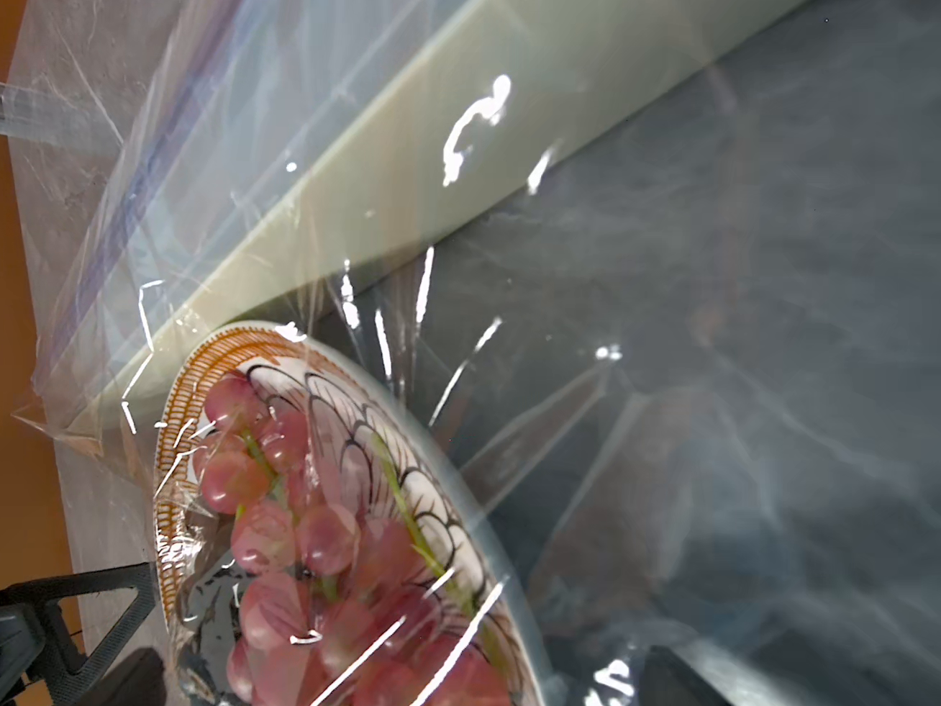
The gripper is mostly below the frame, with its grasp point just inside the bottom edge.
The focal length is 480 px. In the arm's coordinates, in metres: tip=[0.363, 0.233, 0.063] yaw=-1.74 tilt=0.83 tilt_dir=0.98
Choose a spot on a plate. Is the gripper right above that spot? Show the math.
Plate: pixel (296, 370)
Going straight down, the gripper lands at: (537, 577)
Error right in the image ≈ -0.058 m
Error up in the image ≈ 0.050 m
Image right, in the arm's axes = (cos(yaw), sin(yaw)) = (cos(-1.74), sin(-1.74)) = (-0.168, -0.986)
Image up, in the arm's axes = (-sin(yaw), cos(yaw)) = (0.986, -0.168)
Move = error right × image right + error up × image up = -0.058 × (-0.168, -0.986) + 0.050 × (0.986, -0.168) = (0.059, 0.049) m
Target = tip + move = (0.363, 0.233) + (0.059, 0.049) = (0.422, 0.282) m
Length of the move = √(0.059² + 0.049²) = 0.077 m
Lined up (within 0.02 m)? 0.077 ≥ 0.02, so no
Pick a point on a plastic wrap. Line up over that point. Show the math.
Plastic wrap: pixel (728, 323)
Going straight down, the gripper lands at: (537, 577)
Error right in the image ≈ 0.038 m
Error up in the image ≈ 0.064 m
Image right, in the arm's axes = (cos(yaw), sin(yaw)) = (cos(-1.74), sin(-1.74)) = (-0.168, -0.986)
Image up, in the arm's axes = (-sin(yaw), cos(yaw)) = (0.986, -0.168)
Move = error right × image right + error up × image up = 0.038 × (-0.168, -0.986) + 0.064 × (0.986, -0.168) = (0.057, -0.048) m
Target = tip + move = (0.363, 0.233) + (0.057, -0.048) = (0.420, 0.185) m
Length of the move = √(0.057² + (-0.048)²) = 0.075 m
Lined up to begin with (within 0.02 m)? 0.075 ≥ 0.02, so no
